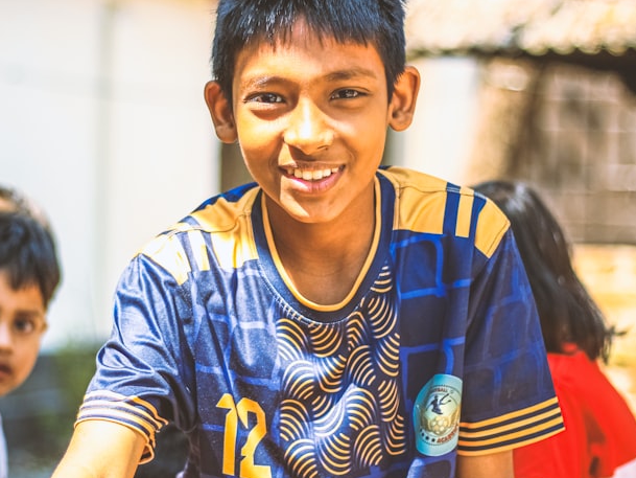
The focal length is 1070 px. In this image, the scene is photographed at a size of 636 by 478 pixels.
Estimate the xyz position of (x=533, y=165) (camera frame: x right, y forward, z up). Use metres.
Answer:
(2.03, 10.19, 0.69)

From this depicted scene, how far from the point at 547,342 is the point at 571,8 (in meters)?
5.23

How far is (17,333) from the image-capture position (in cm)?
252

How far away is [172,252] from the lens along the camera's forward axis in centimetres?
174

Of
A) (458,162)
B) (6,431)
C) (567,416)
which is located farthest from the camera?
(458,162)

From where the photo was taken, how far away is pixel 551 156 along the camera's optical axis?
10264mm

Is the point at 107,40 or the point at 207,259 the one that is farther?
the point at 107,40

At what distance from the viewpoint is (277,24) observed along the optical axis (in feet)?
5.63

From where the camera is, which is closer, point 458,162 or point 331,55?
point 331,55

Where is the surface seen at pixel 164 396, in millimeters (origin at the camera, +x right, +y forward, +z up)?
(-240, 1660, -246)

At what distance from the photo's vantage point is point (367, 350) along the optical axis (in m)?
1.77

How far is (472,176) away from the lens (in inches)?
390

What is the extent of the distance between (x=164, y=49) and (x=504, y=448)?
7.75 metres

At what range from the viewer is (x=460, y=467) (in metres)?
1.83

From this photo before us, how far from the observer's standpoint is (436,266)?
180 cm

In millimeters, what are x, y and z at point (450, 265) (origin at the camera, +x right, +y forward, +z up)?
(221, 1795, -44)

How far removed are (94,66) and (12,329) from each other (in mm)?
6398

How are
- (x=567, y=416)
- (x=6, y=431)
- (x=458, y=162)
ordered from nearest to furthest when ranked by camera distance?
(x=567, y=416) → (x=6, y=431) → (x=458, y=162)

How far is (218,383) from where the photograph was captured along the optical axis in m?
1.72

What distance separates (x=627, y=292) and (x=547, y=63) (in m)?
1.74

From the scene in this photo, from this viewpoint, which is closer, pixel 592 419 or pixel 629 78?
pixel 592 419

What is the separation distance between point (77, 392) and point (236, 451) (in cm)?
575

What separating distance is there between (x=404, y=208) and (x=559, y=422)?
1.46 feet
